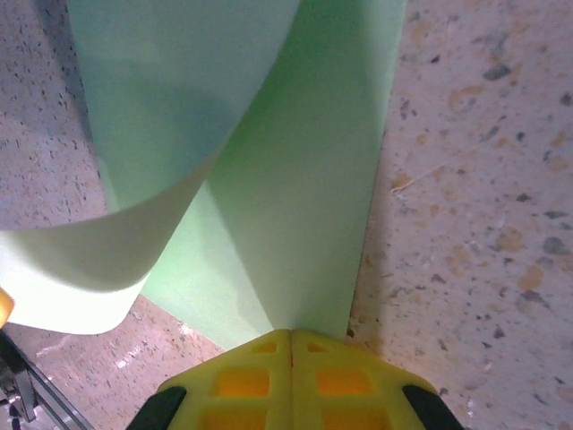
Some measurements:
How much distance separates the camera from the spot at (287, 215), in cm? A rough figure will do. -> 8
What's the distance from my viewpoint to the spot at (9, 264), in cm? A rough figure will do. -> 7
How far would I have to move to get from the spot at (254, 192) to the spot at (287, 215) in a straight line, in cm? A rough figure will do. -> 1
